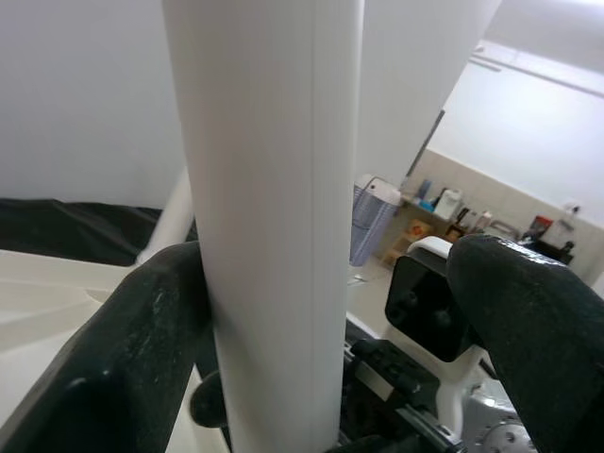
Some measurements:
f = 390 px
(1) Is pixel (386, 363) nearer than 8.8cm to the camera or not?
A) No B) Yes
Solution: A
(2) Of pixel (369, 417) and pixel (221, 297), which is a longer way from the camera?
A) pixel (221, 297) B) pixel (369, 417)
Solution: B
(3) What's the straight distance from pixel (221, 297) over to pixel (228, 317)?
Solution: 0.5cm
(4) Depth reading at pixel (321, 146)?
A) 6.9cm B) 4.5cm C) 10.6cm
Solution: A
